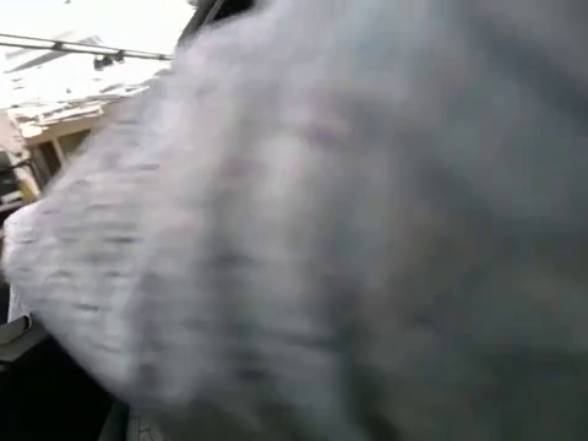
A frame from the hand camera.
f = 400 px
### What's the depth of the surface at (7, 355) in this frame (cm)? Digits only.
5.7

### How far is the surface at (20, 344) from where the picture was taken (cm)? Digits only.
6.1

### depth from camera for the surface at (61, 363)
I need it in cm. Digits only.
6.5

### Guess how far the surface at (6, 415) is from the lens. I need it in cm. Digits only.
5.1

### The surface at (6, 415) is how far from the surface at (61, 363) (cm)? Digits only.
1.4

